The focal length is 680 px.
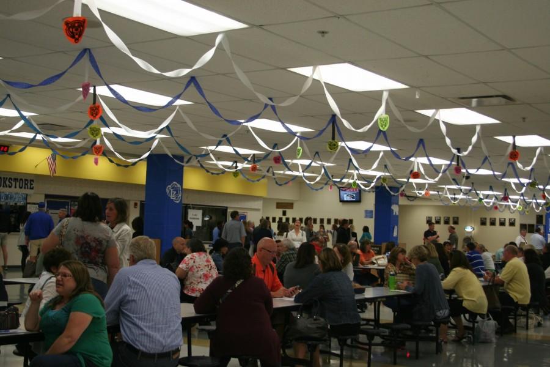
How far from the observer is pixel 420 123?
10.3 meters

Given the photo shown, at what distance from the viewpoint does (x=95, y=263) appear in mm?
5188

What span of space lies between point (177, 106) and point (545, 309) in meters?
6.79

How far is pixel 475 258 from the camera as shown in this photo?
11375 millimetres

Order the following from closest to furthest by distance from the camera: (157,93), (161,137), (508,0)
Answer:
(508,0)
(157,93)
(161,137)

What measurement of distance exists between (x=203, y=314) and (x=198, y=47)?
8.34ft

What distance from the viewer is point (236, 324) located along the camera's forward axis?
189 inches

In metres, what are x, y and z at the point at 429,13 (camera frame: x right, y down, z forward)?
(1.14, -1.26, 5.01)

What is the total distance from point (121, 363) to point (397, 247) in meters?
5.79

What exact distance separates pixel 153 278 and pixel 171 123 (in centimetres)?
733

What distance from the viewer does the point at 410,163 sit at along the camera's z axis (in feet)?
56.1

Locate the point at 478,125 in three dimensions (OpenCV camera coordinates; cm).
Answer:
(306, -87, 1019)

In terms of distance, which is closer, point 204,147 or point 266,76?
point 266,76

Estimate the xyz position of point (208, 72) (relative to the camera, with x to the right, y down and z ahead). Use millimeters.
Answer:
(-729, -1208, 7391)

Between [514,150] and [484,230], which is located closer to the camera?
[514,150]

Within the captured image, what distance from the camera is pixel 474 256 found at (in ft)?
37.4

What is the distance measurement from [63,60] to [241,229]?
8218mm

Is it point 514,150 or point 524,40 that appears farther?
point 514,150

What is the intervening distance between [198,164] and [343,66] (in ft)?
35.7

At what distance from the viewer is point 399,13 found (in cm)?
506

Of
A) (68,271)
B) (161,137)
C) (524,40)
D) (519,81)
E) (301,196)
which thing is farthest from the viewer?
(301,196)

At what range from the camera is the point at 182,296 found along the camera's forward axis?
287 inches

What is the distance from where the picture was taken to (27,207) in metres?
17.0
